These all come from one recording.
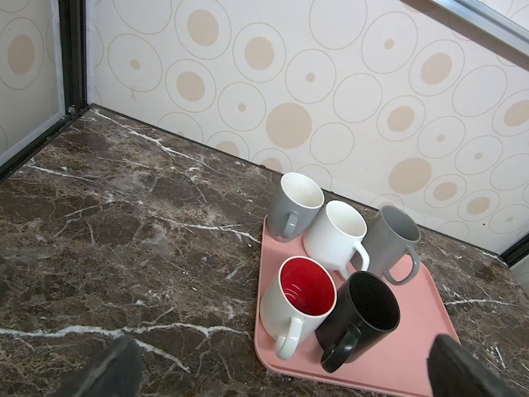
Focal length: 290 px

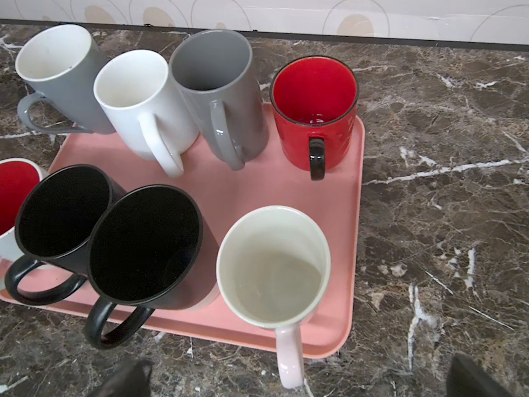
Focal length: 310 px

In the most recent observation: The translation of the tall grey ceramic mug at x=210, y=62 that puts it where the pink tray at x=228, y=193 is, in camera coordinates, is 1.1 cm right, 12.8 cm down and 3.6 cm forward.
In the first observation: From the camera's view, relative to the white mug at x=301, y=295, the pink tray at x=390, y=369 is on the right.
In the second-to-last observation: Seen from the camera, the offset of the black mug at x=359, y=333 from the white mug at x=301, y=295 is 6.7 cm right, 1.9 cm down and 7.2 cm back.
